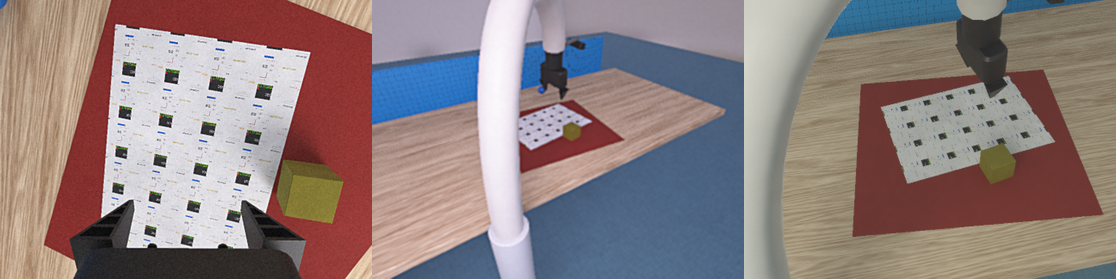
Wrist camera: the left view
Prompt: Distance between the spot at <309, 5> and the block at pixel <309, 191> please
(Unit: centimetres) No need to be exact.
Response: Roughly 18 centimetres.

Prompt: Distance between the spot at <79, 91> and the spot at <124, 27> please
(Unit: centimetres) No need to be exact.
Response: Roughly 10 centimetres.

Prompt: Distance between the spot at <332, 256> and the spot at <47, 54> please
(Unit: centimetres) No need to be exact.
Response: Roughly 42 centimetres.

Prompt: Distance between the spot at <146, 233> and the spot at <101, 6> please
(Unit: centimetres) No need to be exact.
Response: Roughly 29 centimetres.

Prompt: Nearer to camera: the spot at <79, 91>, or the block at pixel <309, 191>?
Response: The block at pixel <309, 191>.

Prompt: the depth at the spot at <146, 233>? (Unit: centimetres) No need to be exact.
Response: Roughly 33 centimetres.

